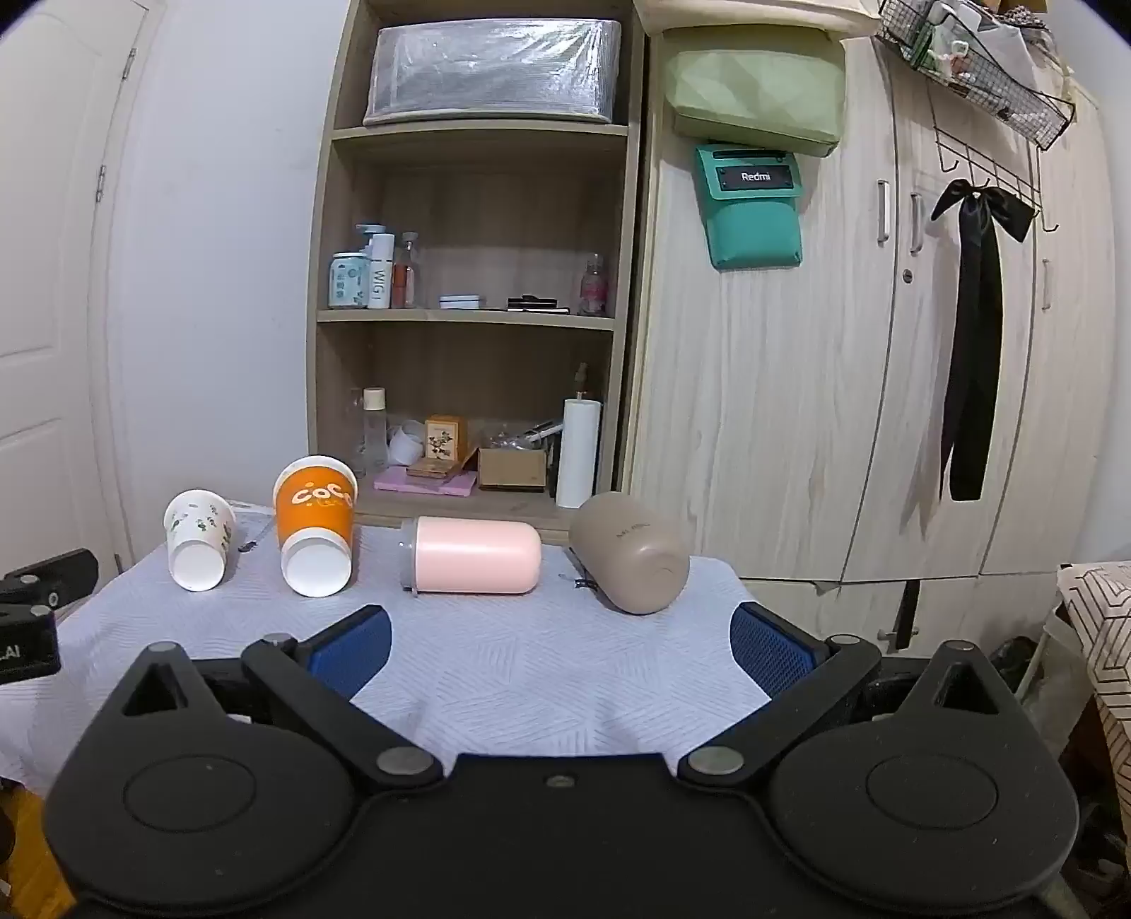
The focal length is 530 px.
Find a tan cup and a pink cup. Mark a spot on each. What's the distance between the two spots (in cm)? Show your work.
Tan cup: pixel (628, 551), depth ~ 41.0 cm
Pink cup: pixel (473, 555), depth ~ 41.8 cm
Gap in the image plane ~ 12.2 cm
Depth gap = 41.8 - 41.0 = 0.8 cm
Distance = sqrt(gap in the image plane**2 + depth gap**2) = sqrt(12.2**2 + 0.8**2) = 12.2 cm
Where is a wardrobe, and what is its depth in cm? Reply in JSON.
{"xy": [847, 397], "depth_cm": 69.7}
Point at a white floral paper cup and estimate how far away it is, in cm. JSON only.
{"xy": [199, 540], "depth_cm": 36.6}
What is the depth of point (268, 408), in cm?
115.3
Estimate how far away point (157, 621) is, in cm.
32.5
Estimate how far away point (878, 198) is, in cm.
59.6
